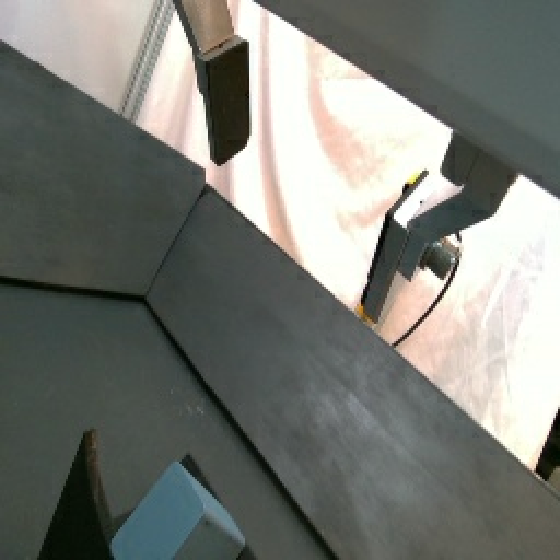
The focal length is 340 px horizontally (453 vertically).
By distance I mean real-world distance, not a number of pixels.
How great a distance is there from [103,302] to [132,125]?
8.42 inches

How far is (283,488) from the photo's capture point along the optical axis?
369 mm

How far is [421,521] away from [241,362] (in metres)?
0.240

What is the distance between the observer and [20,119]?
390 millimetres

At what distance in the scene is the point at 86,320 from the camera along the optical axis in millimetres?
402

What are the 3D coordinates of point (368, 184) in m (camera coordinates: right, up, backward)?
(0.169, 0.130, -0.608)

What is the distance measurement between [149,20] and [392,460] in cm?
98.6

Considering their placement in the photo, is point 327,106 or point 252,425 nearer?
point 252,425

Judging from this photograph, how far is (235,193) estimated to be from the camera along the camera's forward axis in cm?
73.5

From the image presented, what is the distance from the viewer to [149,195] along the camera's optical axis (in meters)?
0.535

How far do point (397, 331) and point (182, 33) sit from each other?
0.774 metres

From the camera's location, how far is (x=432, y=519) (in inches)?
13.59

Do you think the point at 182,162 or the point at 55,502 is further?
the point at 182,162

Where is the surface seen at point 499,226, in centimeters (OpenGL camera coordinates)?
(31.8, 5.9, -47.6)

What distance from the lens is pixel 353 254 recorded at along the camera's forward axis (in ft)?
1.984

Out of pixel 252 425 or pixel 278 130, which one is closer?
pixel 252 425

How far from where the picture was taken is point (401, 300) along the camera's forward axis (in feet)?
1.831
